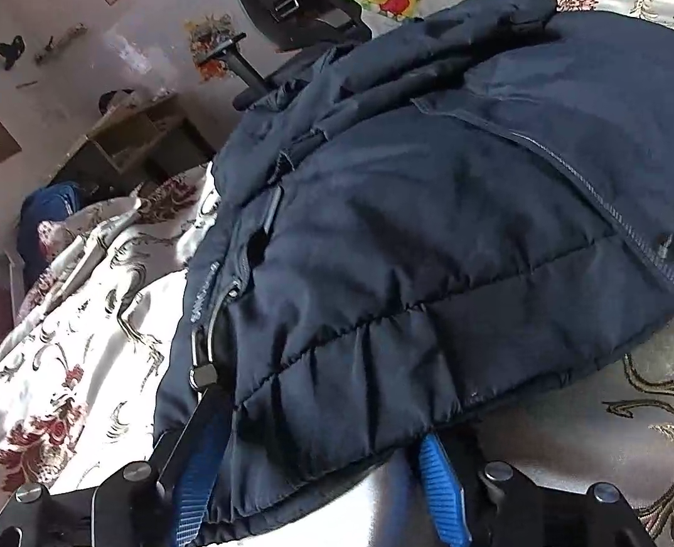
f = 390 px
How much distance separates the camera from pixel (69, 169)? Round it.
0.84 m
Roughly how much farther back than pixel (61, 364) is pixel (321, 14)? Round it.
0.71 m
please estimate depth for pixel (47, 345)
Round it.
0.38 m
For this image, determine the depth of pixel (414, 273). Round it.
0.12 m
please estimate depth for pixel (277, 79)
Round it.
1.13 m
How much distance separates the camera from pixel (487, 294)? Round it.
0.12 m
